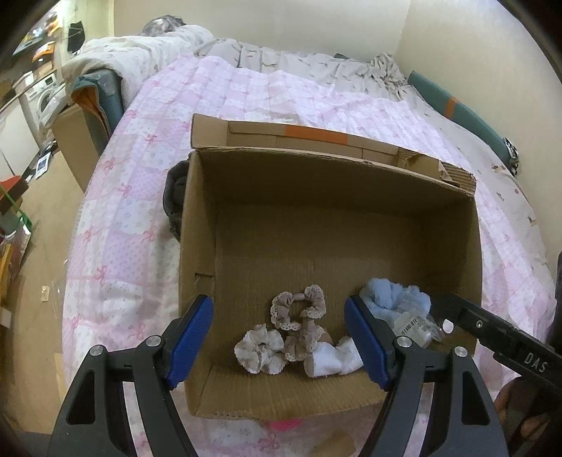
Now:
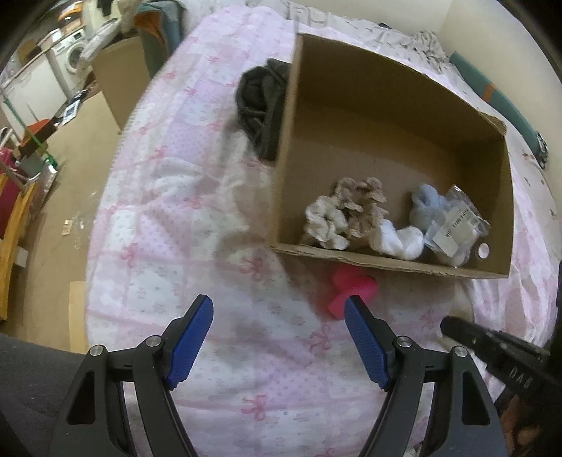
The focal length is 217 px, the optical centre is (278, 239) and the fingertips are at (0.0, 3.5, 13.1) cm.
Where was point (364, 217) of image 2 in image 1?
[300, 338]
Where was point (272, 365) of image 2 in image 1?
out of view
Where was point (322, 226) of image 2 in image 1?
[253, 359]
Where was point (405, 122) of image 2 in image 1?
[350, 205]
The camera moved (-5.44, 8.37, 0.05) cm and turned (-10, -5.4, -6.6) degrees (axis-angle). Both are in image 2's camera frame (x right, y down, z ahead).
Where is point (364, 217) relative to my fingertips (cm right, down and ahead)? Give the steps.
Match in image 1: (300, 338)
Lens distortion: too large to triangulate
Depth ≈ 20.2 cm
Right of the camera ≈ 8.4 cm
Down from the camera ≈ -2.1 cm
Offset = (right, down, depth) - fingertips = (8.4, -2.1, 20.2) - (0.0, 3.5, 13.1) = (8.4, -5.6, 7.1) cm
Would the fingertips close on that exact spot? no
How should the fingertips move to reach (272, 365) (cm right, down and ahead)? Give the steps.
Match in image 1: out of view, so can't triangulate
Depth ≈ 16.3 cm
Right of the camera ≈ -0.6 cm
Down from the camera ≈ 10.7 cm
Offset = (right, down, depth) - fingertips = (-0.6, 10.7, 16.3) - (0.0, 3.5, 13.1) = (-0.6, 7.2, 3.2) cm
Would the fingertips close on that exact spot? no
